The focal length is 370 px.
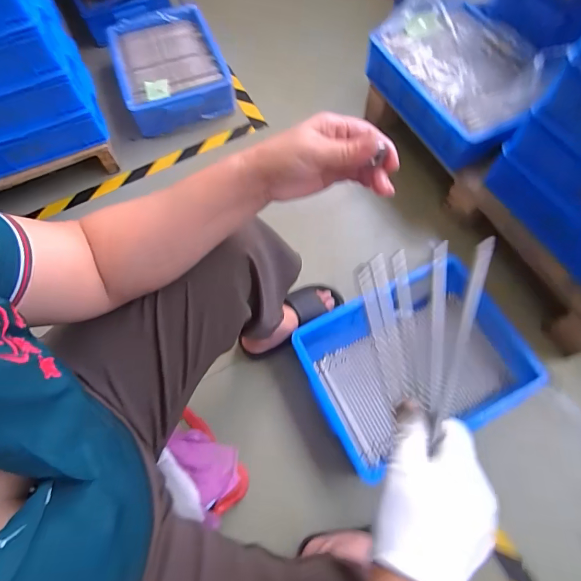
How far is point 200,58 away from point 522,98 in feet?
3.07

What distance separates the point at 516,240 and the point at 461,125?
29.7cm

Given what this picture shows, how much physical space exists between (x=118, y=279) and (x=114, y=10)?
1333 mm

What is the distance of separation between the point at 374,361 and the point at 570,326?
0.42 metres

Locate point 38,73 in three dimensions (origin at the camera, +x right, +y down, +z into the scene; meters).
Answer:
(-0.562, -0.483, 0.797)

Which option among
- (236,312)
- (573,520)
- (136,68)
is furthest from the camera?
(136,68)

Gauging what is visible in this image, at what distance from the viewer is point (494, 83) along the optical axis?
2.873 ft

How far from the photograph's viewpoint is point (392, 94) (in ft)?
3.14

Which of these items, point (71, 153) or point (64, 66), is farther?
point (71, 153)

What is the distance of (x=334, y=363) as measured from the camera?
0.83m

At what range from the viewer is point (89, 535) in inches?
9.51

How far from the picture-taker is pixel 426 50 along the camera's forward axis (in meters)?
0.90

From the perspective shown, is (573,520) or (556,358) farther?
(556,358)

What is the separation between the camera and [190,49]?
46.42 inches

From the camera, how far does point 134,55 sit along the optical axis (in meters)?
1.19

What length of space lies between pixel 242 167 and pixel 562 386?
35.86 inches

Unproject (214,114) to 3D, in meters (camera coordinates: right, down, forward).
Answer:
(-0.242, -0.556, 1.148)

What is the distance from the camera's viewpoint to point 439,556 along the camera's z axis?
0.24 metres

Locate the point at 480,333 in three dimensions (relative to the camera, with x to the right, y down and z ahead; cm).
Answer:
(41.5, 9.4, 82.6)

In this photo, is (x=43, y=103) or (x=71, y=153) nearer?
(x=43, y=103)

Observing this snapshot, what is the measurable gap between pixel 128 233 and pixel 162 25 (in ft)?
4.00

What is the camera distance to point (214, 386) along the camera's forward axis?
3.188 ft

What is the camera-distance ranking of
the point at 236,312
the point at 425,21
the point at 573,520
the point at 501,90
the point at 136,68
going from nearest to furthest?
the point at 236,312 → the point at 573,520 → the point at 501,90 → the point at 425,21 → the point at 136,68
